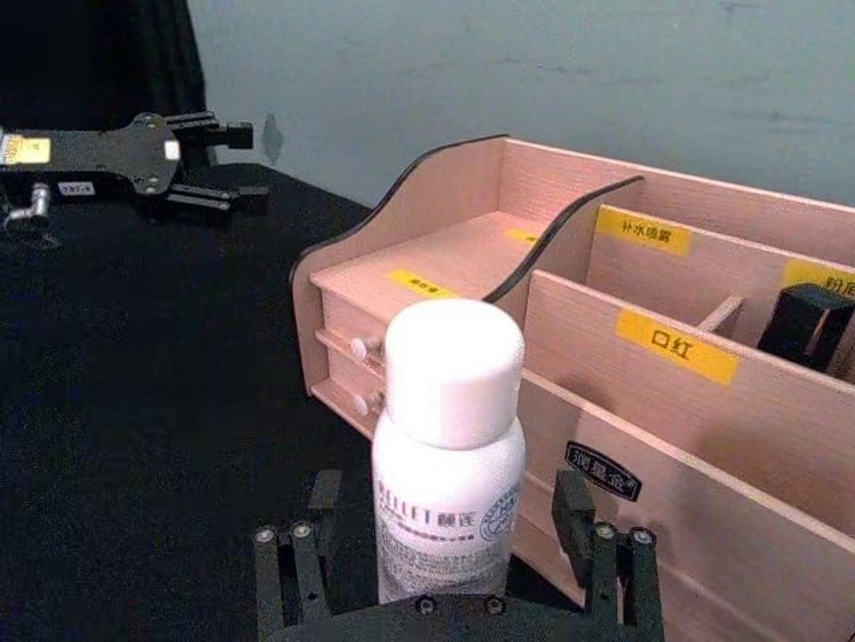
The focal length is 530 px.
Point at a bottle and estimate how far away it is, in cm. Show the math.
Location: (448, 455)
Opposite edges: (372, 451), (524, 451)
Size in the image = 524 - 372 = 152 px
Real size ≈ 4.2 cm
Distance from the camera = focal length · real size / size in the image = 530 · 4.2 / 152 = 14.6 cm
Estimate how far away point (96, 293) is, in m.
0.457
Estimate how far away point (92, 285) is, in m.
0.472
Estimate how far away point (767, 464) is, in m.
0.209
